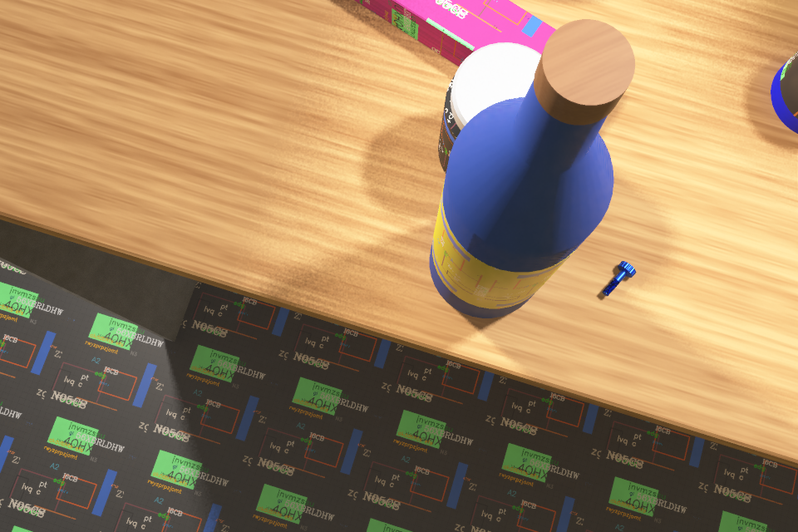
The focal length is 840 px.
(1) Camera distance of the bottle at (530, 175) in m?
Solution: The distance from the camera to the bottle at (530, 175) comes out to 0.334 m.
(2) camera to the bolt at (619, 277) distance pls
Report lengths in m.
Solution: The scene depth at the bolt at (619, 277) is 0.555 m.
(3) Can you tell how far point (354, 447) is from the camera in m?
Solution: The camera sees point (354, 447) at a depth of 1.421 m.
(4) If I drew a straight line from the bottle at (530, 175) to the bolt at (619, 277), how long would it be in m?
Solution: The segment joining the bottle at (530, 175) and the bolt at (619, 277) has a length of 0.244 m.
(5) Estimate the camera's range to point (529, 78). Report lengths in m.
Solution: From the viewpoint of this photo, point (529, 78) is 0.484 m away.
